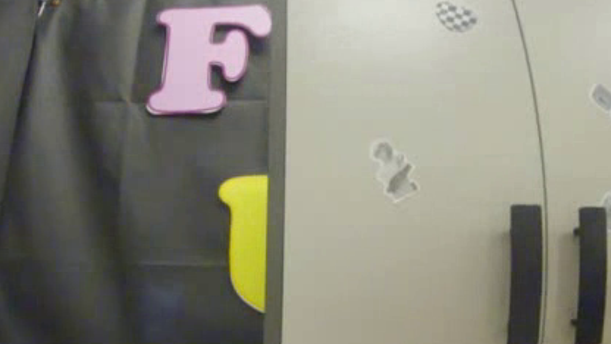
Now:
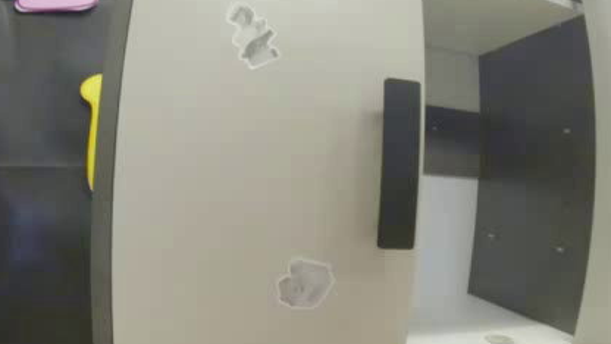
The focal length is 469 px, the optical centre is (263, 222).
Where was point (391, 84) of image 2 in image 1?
[517, 209]
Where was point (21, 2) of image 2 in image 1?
[151, 104]
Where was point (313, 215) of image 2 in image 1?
[453, 324]
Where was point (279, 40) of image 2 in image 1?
[417, 173]
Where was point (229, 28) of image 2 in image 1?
[373, 164]
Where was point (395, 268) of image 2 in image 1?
out of view
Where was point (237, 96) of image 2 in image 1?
[384, 224]
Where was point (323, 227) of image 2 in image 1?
[462, 334]
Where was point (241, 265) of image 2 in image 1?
out of view
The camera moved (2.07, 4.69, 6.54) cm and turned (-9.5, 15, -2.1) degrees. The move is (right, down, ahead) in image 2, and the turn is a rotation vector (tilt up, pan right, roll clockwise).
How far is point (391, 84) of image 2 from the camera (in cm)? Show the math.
In image 1: (517, 209)
Lens distortion: too large to triangulate
Depth by eye ≈ 33.5 cm
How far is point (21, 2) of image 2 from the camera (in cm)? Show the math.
In image 1: (151, 104)
Lens distortion: too large to triangulate
Depth by eye ≈ 75.0 cm
